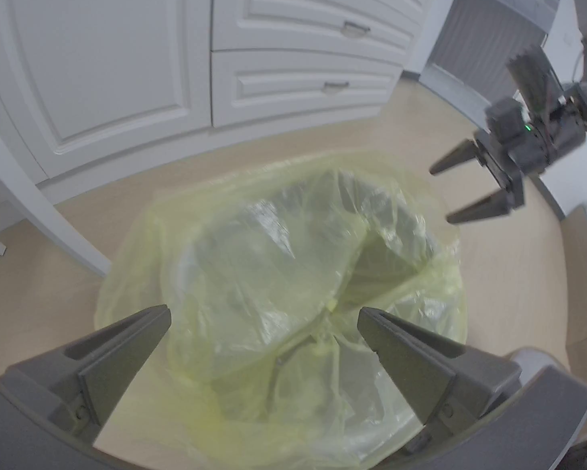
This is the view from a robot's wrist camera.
Input: please estimate depth for point column 104, row 173
Output: 34.7 centimetres from the camera.
Input: please estimate depth for point column 330, row 144
Output: 64.1 centimetres from the camera.
Input: please estimate depth for point column 289, row 151
Output: 57.7 centimetres from the camera.
Input: please estimate depth for point column 454, row 173
Output: 78.8 centimetres from the camera.
Input: please estimate depth for point column 334, row 53
Output: 43.7 centimetres from the camera.
Input: please estimate depth for point column 207, row 85
Output: 33.8 centimetres from the camera.
Input: What distance separates point column 351, row 56 from the camera?
Output: Close to 47.5 centimetres.
